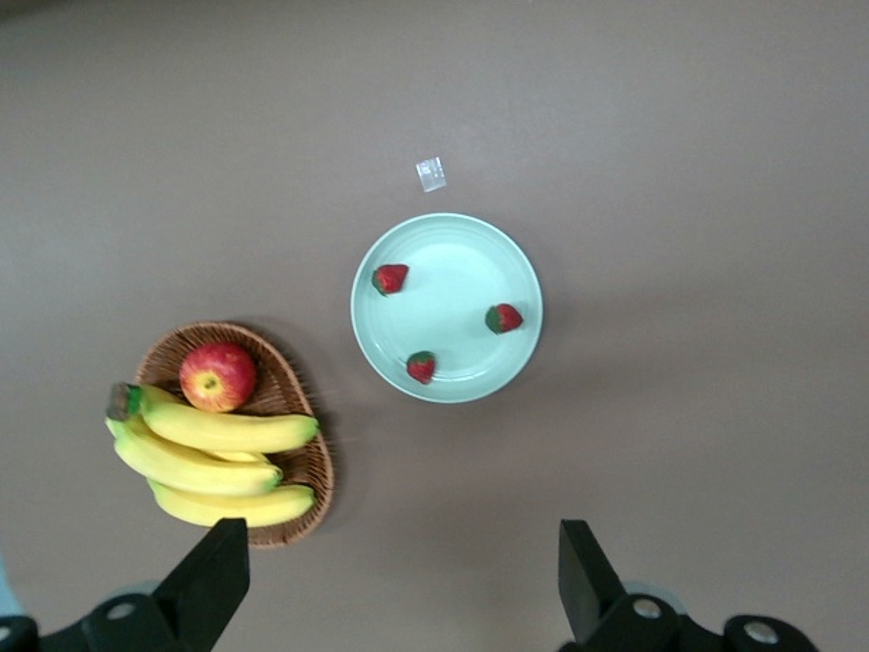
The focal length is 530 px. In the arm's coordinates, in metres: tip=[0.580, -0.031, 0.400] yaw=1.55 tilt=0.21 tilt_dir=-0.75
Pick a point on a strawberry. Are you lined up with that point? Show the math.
Strawberry: pixel (503, 318)
Spot straight below the gripper: (482, 298)
Error right in the picture ≈ 0.022 m
Error up in the picture ≈ -0.015 m
Picture right, in the arm's axes = (cos(yaw), sin(yaw)) = (cos(1.55), sin(1.55)) = (0.021, 1.000)
Picture up, in the arm's axes = (-sin(yaw), cos(yaw)) = (-1.000, 0.021)
Move = error right * picture right + error up * picture up = 0.022 * (0.021, 1.000) + (-0.015) * (-1.000, 0.021) = (0.015, 0.022) m
New position = tip + move = (0.580, -0.031) + (0.015, 0.022) = (0.595, -0.009) m
Distance to move = sqrt(0.015^2 + 0.022^2) = 0.027 m
Lined up (within 0.02 m)? 0.027 >= 0.02, so no
